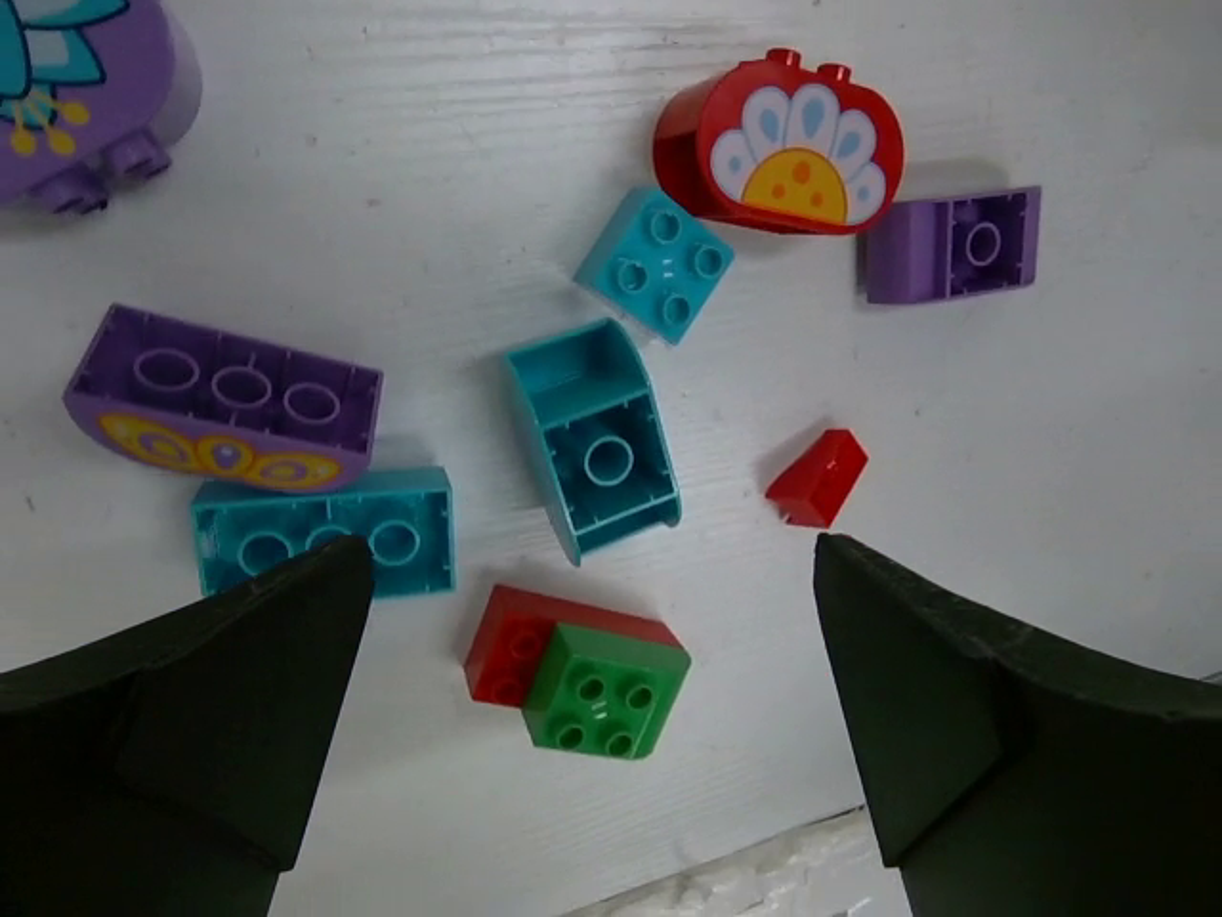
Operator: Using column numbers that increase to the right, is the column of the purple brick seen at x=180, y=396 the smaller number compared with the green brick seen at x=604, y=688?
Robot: yes
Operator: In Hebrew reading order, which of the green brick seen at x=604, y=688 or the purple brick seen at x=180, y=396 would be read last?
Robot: the purple brick
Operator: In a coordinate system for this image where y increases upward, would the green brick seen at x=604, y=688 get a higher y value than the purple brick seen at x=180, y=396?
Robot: no
